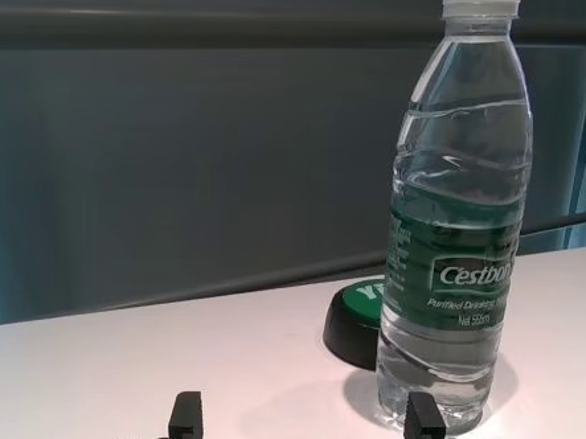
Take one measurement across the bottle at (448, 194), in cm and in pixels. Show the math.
Physical size ≈ 6.0 cm
Endpoints: (393, 186), (523, 207)
Apparent size = √((523 − 393)² + (207 − 186)²) = 132 px
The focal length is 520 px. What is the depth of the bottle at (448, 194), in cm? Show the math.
Distance from the camera = focal length × physical size ÷ apparent size = 520 × 6.0 ÷ 132 = 23.6 cm
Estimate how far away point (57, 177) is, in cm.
77.0
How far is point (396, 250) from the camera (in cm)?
25.9
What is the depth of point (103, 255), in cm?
83.8
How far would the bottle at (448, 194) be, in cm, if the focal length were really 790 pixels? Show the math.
Distance from the camera = focal length × physical size ÷ apparent size = 790 × 6.0 ÷ 132 = 35.9 cm
